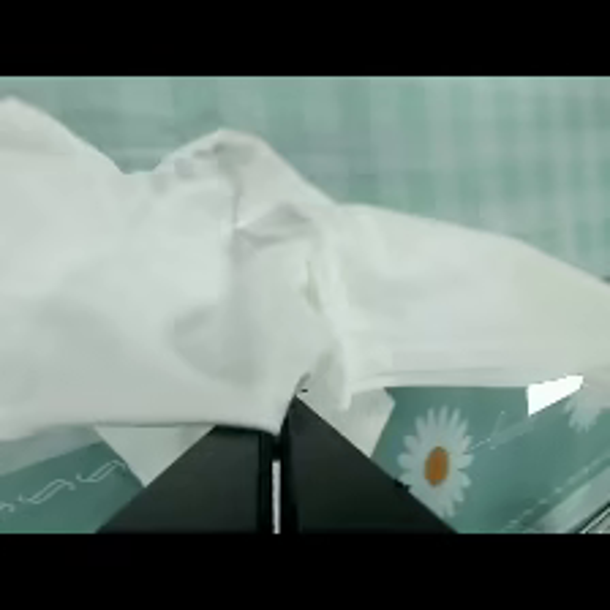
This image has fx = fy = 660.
The surface at 129,477 and the surface at 475,407: which of them is farther from the lens? Answer in a sentence.
Answer:
For the surface at 129,477 versus the surface at 475,407, the deeper object is the surface at 475,407.
The surface at 426,126 and the surface at 589,442: distance, in meters? Answer in a sentence.
Answer:
As the crow flies, the surface at 426,126 to the surface at 589,442 is 0.494 m.
What distance separates the surface at 584,238 from the camera, in meters? Answer in a sentence.
Answer:
The distance between the lens and the surface at 584,238 is 0.841 m.
How far off is the surface at 426,126 from whoever took this picture, in meters? Answer in a sentence.
Answer:
The surface at 426,126 has a depth from the camera of 0.627 m.
Guess how far the surface at 554,420 is from the lens. (Unit: meters) Answer in a sentence.
Answer:
Relative to the camera, the surface at 554,420 sits at a depth of 0.791 m.
What's the depth of the surface at 524,502 in this frame, in meters? Answer in a sentence.
Answer:
The range from the camera to the surface at 524,502 is 0.747 m.
Does the surface at 589,442 fall at a range of less than 0.7 m from the camera?
Answer:
No.
Give the 3D distance separating the surface at 129,477 and the surface at 524,502. (Unit: meters) Answer in a sentence.
Answer:
A straight line from the surface at 129,477 to the surface at 524,502 would be 0.510 m long.
